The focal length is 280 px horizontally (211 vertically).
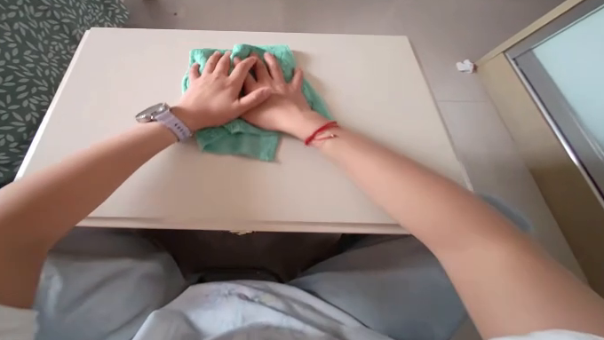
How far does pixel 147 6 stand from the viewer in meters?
1.008

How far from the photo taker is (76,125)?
305mm

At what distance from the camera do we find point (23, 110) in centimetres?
40.9

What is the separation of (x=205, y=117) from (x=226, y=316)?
320mm

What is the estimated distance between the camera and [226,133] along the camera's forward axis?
0.330m

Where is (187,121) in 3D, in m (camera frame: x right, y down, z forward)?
(-0.132, -0.072, 0.295)

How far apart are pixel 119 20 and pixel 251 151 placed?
0.773 meters

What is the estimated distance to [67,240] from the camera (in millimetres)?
389

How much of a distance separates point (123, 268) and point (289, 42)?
20.01 inches

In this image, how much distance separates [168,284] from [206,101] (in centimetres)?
35.4

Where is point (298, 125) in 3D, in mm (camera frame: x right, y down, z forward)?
(-5, -69, 325)

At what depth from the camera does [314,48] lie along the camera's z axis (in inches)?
16.98

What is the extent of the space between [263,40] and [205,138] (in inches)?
10.11

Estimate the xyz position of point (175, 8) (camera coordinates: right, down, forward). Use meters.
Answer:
(-0.559, -0.966, 1.016)

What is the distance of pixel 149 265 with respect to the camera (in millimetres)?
396

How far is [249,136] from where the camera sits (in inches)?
13.27

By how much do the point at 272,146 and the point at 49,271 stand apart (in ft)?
1.074

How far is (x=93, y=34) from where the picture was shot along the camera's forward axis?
34.2 centimetres
